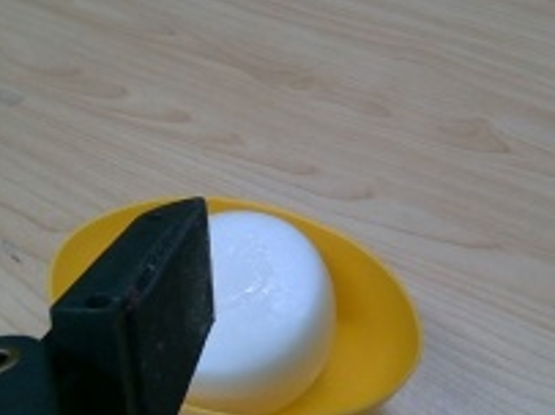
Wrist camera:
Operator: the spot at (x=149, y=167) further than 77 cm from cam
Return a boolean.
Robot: false
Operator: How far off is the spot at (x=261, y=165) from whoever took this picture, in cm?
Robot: 30.9
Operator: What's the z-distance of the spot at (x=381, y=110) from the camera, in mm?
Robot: 327
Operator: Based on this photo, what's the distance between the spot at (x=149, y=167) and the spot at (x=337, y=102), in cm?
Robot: 10.9
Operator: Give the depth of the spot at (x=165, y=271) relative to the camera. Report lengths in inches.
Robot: 3.3
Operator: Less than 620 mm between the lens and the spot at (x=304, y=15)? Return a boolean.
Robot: true
